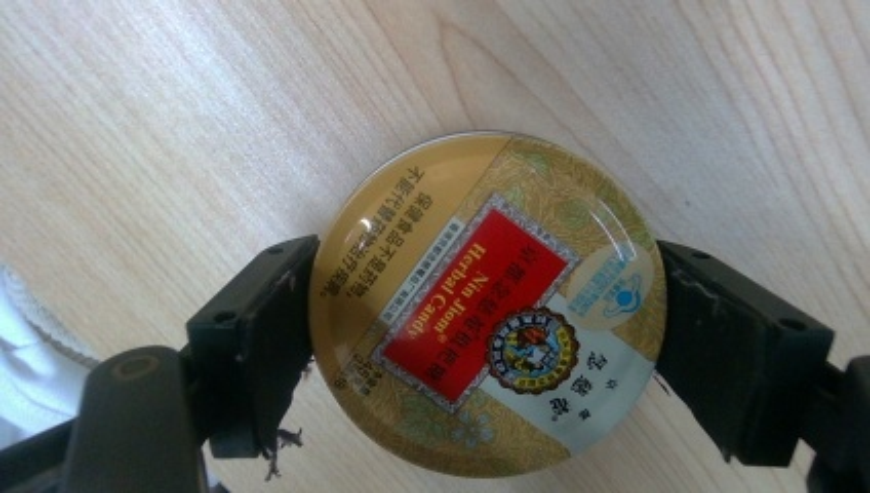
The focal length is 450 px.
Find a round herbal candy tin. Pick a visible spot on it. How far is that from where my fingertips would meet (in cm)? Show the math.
Where the fingertips would meet: pixel (469, 272), depth: about 11.2 cm
Round herbal candy tin: pixel (487, 282), depth: about 8.0 cm
Forward = object depth - fingertip depth = 8.0 - 11.2 = -3.2 cm
Right of the fingertips: about 0.1 cm
Down from the fingertips: about 0.0 cm
Straight-line distance = sqrt(forward^2 + right^2 + down^2) = sqrt((-3.2)^2 + 0.1^2 + 0.0^2) = 3.2 cm
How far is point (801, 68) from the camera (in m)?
0.105
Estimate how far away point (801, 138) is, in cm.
10.8
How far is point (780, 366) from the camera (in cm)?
6.3
